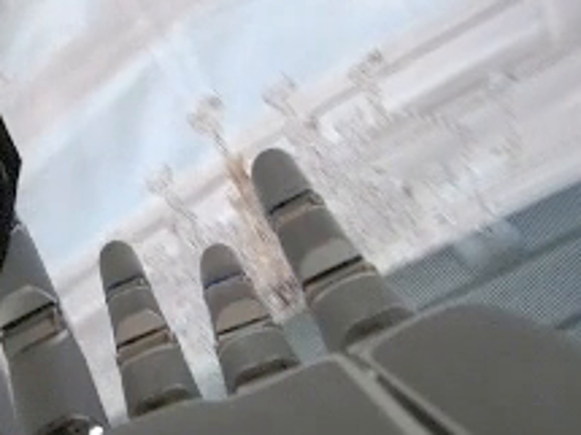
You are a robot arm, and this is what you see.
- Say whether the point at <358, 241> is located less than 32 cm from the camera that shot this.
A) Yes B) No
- B) No
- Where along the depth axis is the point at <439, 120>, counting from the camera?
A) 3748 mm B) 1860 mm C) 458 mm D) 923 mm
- C) 458 mm
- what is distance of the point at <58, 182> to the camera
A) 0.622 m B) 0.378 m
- B) 0.378 m
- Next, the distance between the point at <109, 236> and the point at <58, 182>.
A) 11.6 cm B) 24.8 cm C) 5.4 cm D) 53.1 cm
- C) 5.4 cm
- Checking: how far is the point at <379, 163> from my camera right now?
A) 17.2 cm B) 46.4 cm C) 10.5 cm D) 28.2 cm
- B) 46.4 cm
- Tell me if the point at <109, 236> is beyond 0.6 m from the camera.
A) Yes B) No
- B) No
